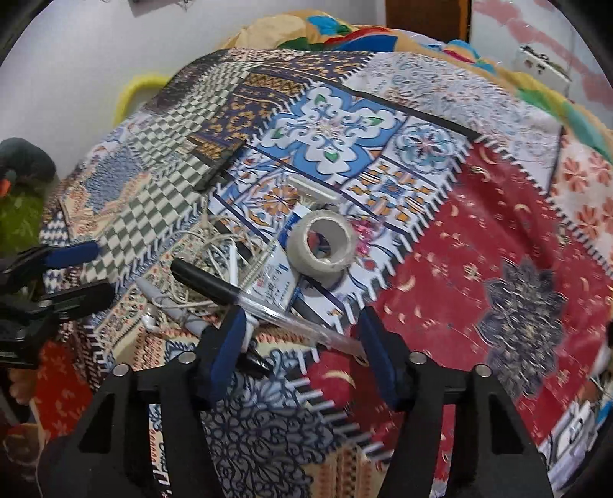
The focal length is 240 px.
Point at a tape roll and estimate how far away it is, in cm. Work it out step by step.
Location: (328, 223)
Edge pixels: (293, 267), (348, 223)
Span in the image = sqrt((348 - 293)^2 + (267 - 223)^2) = 70 px
Actual span ≈ 4.2 cm
Distance = focal length * actual span / span in the image = 240 * 4.2 / 70 = 14.4 cm
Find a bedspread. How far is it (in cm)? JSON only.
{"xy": [484, 261], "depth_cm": 13.4}
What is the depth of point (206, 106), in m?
0.31
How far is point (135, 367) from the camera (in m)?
0.14
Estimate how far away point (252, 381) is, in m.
0.12
